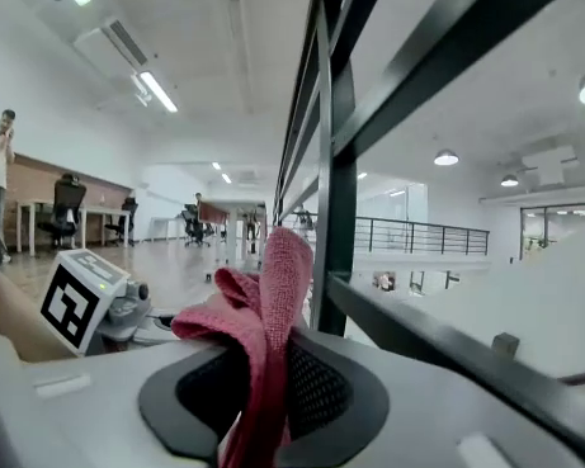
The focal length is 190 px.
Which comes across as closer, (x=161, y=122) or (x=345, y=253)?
(x=345, y=253)

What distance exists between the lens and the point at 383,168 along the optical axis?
4.26 meters

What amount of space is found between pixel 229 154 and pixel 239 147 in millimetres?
278

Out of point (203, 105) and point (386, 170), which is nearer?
point (203, 105)

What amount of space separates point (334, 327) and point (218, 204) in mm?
1519

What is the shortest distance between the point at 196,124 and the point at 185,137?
1.267ft

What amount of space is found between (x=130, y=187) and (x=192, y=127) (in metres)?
2.03

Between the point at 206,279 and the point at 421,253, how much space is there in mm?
5138

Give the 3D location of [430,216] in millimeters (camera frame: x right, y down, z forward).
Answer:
(3685, -477, 4576)

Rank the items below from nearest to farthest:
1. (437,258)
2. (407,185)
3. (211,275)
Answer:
(211,275), (437,258), (407,185)

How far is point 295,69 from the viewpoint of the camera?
2715 millimetres

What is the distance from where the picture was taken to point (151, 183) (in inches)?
165.51

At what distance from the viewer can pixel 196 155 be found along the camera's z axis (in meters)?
3.98

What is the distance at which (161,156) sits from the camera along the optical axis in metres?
3.86

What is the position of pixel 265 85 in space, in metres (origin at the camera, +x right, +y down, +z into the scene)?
(-0.444, -2.824, 3.084)

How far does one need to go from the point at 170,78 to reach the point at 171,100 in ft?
1.54

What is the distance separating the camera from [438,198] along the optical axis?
454.8 centimetres

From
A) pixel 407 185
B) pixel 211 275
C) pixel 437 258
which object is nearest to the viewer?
pixel 211 275

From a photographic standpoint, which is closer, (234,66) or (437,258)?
(234,66)

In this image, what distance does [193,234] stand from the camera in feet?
13.85

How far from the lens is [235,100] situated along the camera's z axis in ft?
11.06

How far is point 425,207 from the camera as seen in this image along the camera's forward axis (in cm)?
463.1

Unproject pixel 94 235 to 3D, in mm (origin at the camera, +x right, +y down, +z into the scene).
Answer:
(-3947, 7, 2681)
